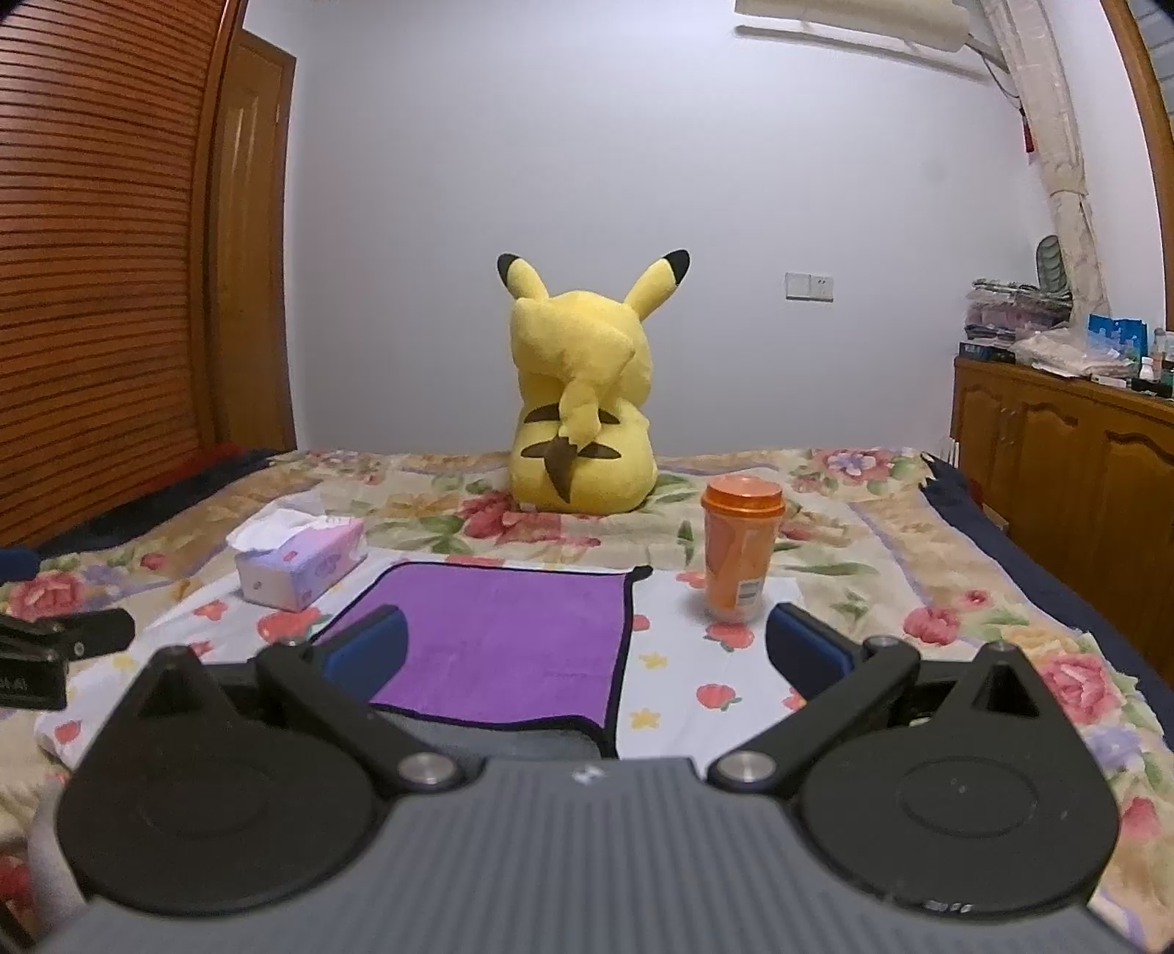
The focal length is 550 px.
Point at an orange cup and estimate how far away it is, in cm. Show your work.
Pixel: (743, 508)
Opposite edges: (705, 548), (773, 548)
Size in pixels = 773 - 705 = 68 px
Real size ≈ 6.5 cm
Distance = focal length × real size / size in pixels = 550 × 6.5 / 68 = 52.6 cm
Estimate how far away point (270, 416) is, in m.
1.832
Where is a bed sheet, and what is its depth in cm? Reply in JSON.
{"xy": [874, 561], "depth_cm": 65.3}
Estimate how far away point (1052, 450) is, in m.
1.074
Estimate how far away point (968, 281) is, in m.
1.524
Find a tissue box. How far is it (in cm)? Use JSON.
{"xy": [287, 577], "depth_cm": 50.1}
